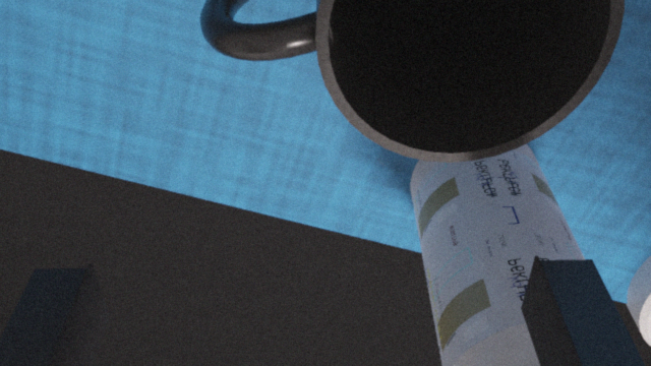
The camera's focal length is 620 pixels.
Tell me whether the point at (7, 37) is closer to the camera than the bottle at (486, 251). no
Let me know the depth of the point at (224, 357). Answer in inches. 57.7 inches
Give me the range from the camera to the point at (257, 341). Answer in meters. 1.431 meters
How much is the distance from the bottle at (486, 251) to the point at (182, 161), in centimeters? 14.8 centimeters
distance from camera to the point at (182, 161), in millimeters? 291 millimeters
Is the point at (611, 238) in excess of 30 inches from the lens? no
